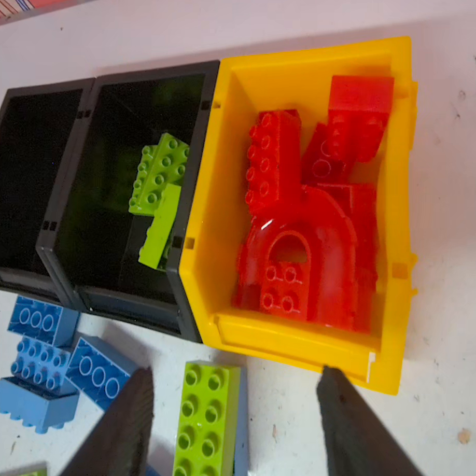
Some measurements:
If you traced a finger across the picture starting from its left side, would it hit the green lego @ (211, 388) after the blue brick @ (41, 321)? yes
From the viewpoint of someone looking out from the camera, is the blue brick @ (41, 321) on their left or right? left
